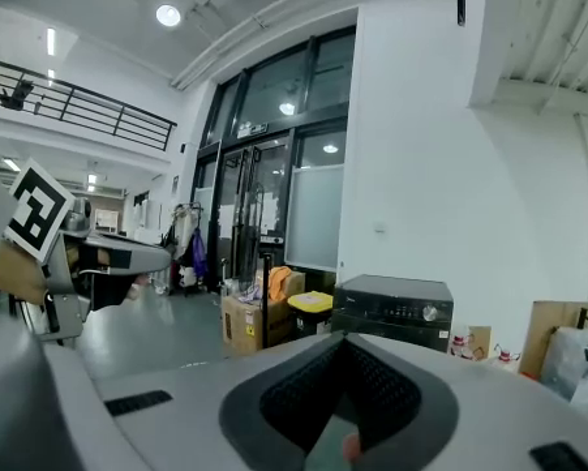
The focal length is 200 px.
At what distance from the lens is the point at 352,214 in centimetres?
172.6

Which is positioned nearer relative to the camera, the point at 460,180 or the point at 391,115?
the point at 460,180

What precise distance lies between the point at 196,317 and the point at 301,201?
80.04 inches

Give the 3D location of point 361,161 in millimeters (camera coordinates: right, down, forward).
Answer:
(608, -705, 1700)

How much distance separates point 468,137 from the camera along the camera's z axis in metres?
1.11

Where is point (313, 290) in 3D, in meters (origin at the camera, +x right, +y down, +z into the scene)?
(0.233, 0.699, 2.465)

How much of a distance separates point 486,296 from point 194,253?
3.87 meters

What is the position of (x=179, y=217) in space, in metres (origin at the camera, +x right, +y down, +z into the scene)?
(-2.231, -0.346, 3.754)

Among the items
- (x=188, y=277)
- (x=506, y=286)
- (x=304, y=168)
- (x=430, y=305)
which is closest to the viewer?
(x=430, y=305)

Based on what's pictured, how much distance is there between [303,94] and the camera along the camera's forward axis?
2.68 meters

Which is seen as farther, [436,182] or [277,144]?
[277,144]

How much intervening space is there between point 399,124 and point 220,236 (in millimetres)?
3182

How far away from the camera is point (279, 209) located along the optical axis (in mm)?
2640

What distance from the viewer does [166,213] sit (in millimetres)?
4442

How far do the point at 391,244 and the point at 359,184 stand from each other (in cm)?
63.0

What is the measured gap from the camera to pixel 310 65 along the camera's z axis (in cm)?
268.1

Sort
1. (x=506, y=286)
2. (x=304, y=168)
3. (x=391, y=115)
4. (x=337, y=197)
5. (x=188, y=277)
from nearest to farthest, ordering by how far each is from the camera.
(x=506, y=286)
(x=391, y=115)
(x=337, y=197)
(x=304, y=168)
(x=188, y=277)

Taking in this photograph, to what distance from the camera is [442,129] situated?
124.7 cm

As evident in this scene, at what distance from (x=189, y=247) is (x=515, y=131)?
14.566ft

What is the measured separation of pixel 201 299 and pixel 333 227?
8.066ft

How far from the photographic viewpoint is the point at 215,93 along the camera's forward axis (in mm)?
4243

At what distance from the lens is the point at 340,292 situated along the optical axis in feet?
3.19
